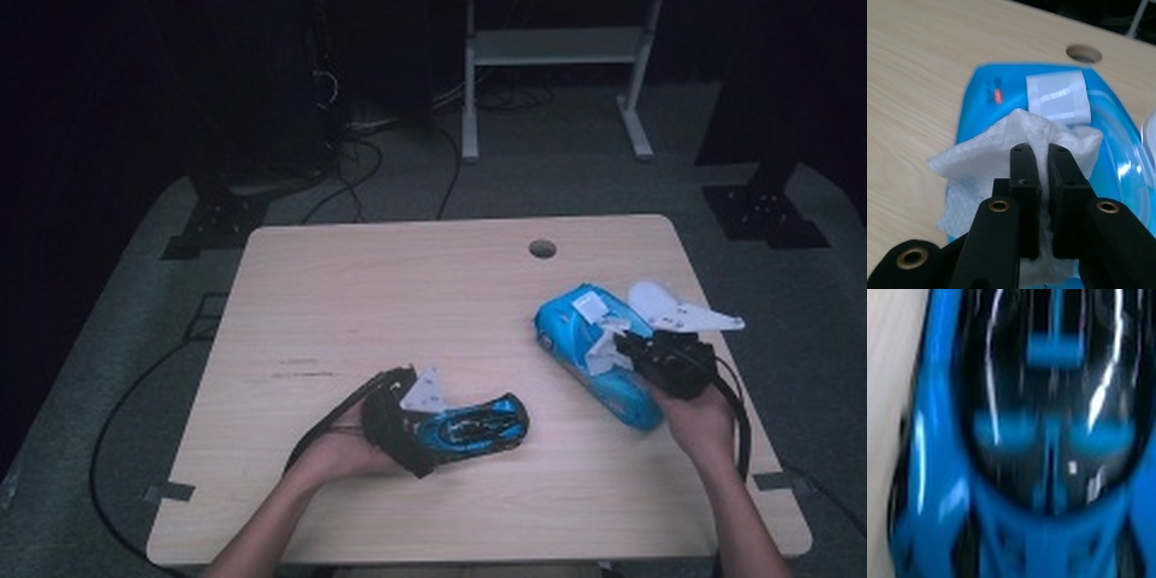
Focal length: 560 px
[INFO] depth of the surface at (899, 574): 4.0 inches.
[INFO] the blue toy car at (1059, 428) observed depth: 3.9 inches.
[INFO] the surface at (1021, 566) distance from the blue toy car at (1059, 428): 1.0 inches.
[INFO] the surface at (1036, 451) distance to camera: 3.9 inches.
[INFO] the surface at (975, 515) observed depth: 3.8 inches.
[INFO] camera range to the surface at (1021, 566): 3.8 inches.
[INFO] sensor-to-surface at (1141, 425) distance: 3.9 inches.
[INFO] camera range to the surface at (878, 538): 5.4 inches.
